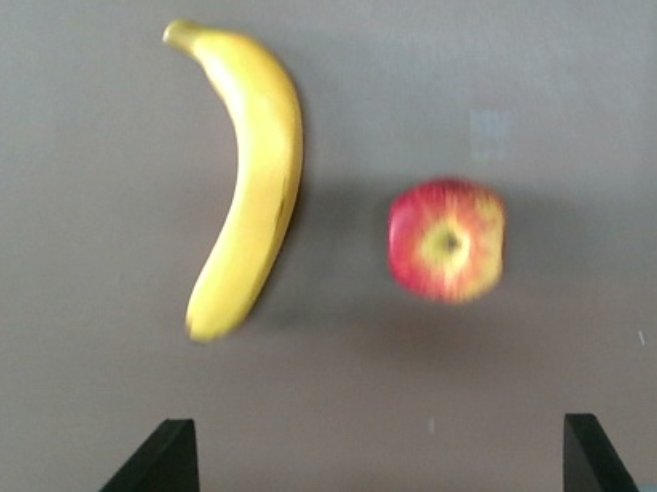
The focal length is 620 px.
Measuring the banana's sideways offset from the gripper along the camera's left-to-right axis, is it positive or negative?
negative
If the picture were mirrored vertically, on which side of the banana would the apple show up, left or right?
right
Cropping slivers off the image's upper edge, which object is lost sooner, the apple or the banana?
the banana
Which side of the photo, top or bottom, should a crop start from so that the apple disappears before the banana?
bottom
